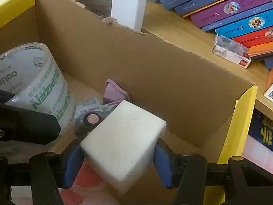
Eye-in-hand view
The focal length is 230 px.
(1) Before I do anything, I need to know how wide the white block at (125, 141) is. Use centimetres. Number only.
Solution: 5.1
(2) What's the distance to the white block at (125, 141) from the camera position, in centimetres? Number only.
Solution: 13.6
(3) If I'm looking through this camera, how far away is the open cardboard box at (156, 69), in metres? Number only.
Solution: 0.203
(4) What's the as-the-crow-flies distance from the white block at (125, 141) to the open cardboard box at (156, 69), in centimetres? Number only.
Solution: 8.8
